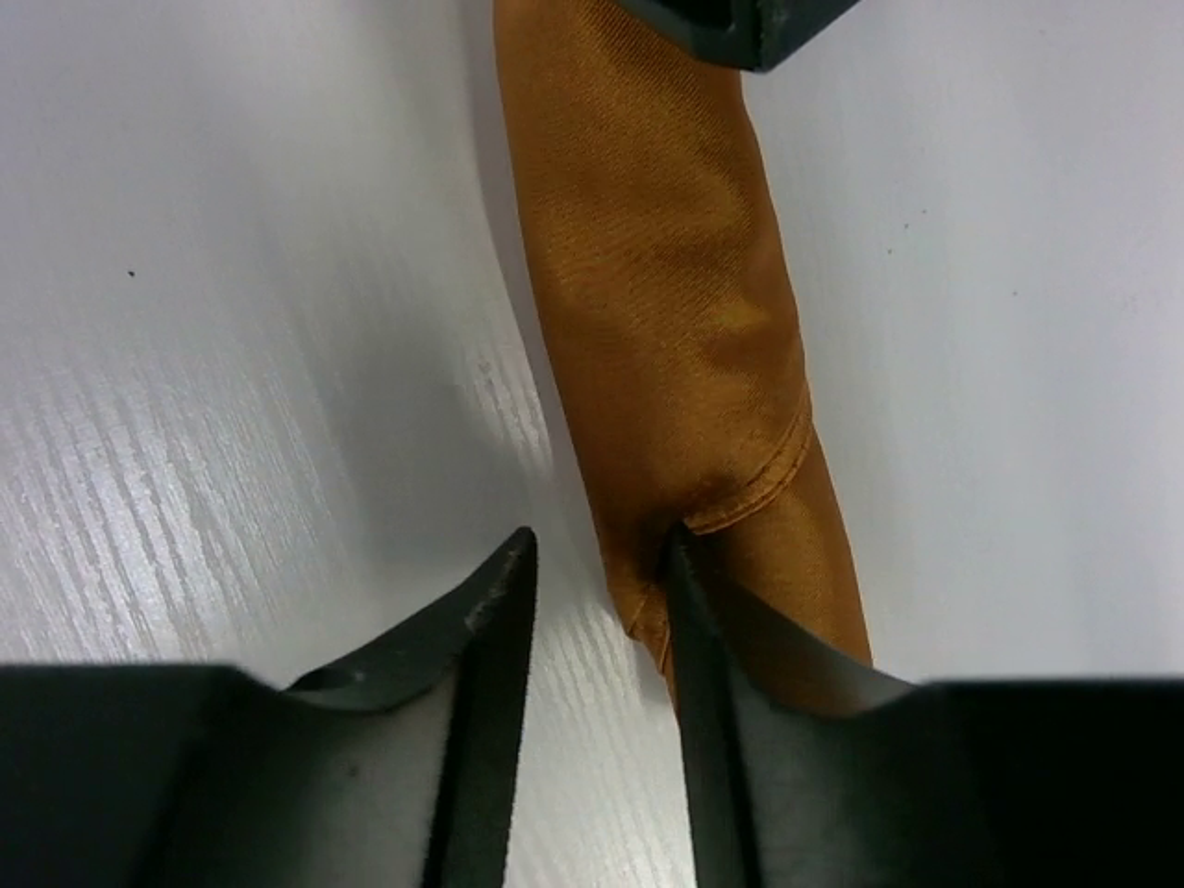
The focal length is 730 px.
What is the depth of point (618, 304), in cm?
13.1
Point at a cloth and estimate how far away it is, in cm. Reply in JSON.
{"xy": [659, 278], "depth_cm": 13.0}
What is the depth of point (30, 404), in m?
0.12
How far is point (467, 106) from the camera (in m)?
0.14
